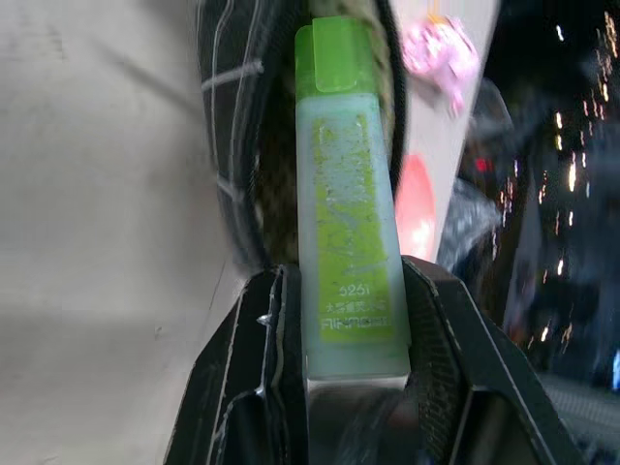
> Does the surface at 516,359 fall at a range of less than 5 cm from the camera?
No
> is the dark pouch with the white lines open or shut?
It's open, with its lining showing.
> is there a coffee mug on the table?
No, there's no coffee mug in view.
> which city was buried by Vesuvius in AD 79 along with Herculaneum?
Pompeii
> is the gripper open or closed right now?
It's closed on an item held between its fingers.
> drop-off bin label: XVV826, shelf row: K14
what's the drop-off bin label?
The drop-off bin label is XVV826.
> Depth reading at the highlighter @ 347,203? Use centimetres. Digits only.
9.6
